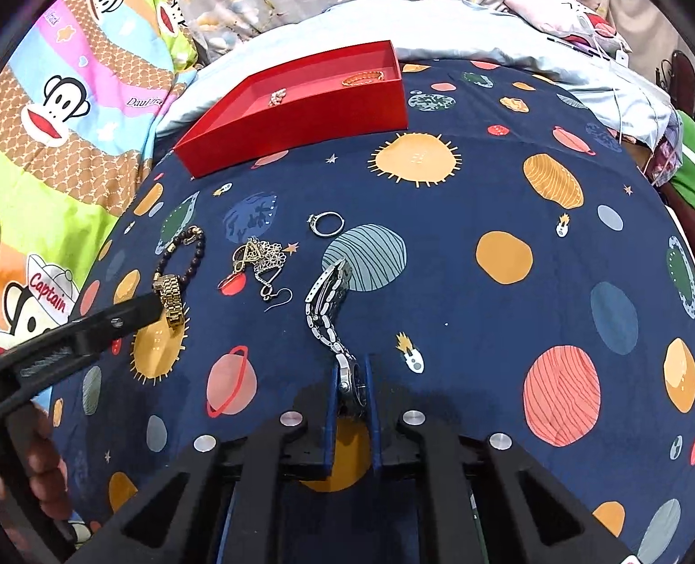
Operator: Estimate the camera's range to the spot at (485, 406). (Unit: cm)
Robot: 10.3cm
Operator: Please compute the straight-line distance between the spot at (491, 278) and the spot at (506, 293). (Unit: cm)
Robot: 1.1cm
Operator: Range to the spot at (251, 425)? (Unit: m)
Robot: 0.124m
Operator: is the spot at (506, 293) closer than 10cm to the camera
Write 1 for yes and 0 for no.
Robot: 0
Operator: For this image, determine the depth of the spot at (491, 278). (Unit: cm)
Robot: 13.3cm
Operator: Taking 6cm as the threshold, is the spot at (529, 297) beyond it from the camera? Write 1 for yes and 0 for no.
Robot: 1
